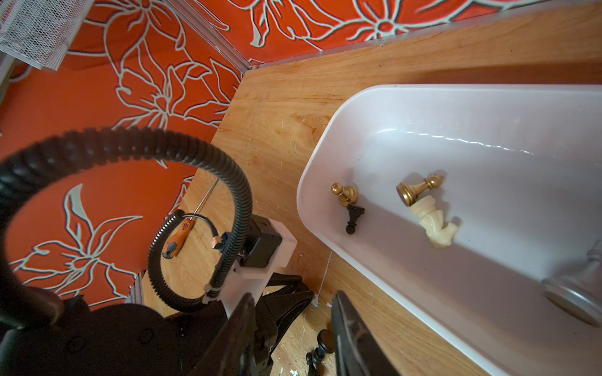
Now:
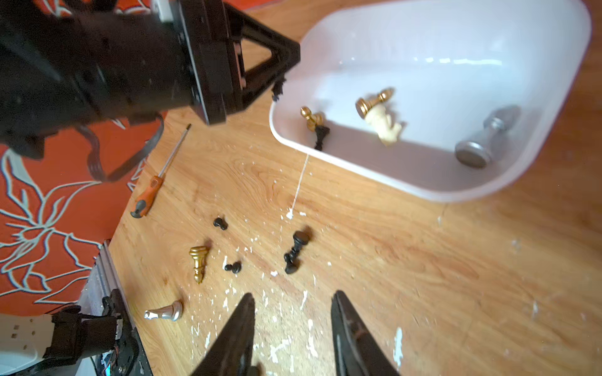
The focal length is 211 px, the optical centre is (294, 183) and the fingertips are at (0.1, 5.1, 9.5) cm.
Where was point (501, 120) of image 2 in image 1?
out of view
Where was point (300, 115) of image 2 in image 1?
[331, 192]
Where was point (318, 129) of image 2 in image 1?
[350, 208]
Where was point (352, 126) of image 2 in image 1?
[393, 211]
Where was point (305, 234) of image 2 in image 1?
[331, 335]
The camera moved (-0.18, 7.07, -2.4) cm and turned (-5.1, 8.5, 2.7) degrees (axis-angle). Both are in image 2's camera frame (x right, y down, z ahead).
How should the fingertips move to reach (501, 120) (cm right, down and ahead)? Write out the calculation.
In image 1: out of view, so can't triangulate
Depth ≈ 17.8 cm
Right of the camera ≈ 17.5 cm
Down from the camera ≈ -5.0 cm
Offset = (right, down, depth) − fingertips = (17.5, -5.0, 17.8) − (0.1, 5.1, 9.5) = (17.4, -10.1, 8.3) cm
Between the fingers? no
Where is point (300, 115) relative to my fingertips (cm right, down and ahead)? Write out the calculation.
In image 1: (331, 192)
Lens distortion: small, but non-square pixels can throw off triangulation
Depth ≈ 30.3 cm
Right of the camera ≈ 0.9 cm
Down from the camera ≈ -9.0 cm
Offset = (right, down, depth) − fingertips = (0.9, -9.0, 30.3) − (0.1, 5.1, 9.5) = (0.8, -14.1, 20.8) cm
Between the fingers? no
